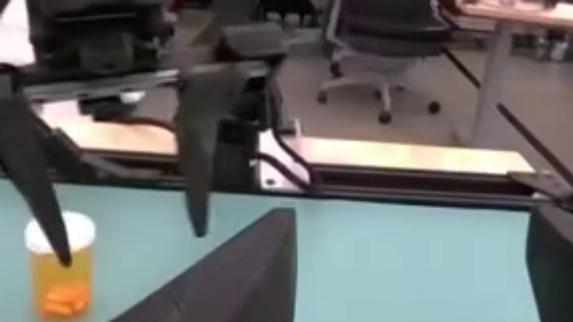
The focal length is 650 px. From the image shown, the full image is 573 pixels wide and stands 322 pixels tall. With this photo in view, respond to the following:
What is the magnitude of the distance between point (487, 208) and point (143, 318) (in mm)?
664

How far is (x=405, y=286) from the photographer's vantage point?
556 millimetres

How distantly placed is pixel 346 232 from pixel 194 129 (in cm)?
33.5

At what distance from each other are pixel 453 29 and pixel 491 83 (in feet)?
1.37

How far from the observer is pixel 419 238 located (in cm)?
62.8

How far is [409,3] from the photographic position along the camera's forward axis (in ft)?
10.34

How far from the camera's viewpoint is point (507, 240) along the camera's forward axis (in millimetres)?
638

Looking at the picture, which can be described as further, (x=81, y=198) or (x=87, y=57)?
(x=81, y=198)

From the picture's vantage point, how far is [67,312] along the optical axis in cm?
49.0

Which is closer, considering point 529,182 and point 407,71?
point 529,182

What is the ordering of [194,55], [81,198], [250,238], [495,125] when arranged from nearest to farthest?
[250,238]
[194,55]
[81,198]
[495,125]

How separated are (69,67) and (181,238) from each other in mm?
303

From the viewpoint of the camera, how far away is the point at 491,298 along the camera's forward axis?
0.55 metres

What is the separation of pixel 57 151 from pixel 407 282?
0.35 m

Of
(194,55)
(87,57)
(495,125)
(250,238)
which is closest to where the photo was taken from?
(250,238)

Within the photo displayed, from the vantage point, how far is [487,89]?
2.90 meters

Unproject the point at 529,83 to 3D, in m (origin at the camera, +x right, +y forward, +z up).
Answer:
(1.582, 4.073, 0.500)

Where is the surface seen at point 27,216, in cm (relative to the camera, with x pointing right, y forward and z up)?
(-22.8, 60.6, -4.8)

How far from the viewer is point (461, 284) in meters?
0.56

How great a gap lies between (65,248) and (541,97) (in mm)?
3934

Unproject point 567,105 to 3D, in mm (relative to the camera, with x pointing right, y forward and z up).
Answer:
(1699, 3766, 331)

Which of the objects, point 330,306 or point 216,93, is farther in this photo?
point 330,306

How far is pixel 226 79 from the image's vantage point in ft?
1.06
